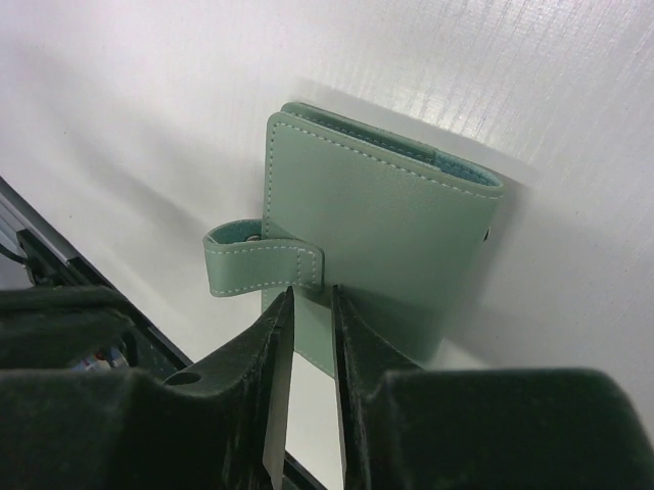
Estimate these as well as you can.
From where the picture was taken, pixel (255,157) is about 16.4 cm away.
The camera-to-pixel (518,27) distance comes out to 9.4 cm.
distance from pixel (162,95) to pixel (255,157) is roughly 6.2 cm
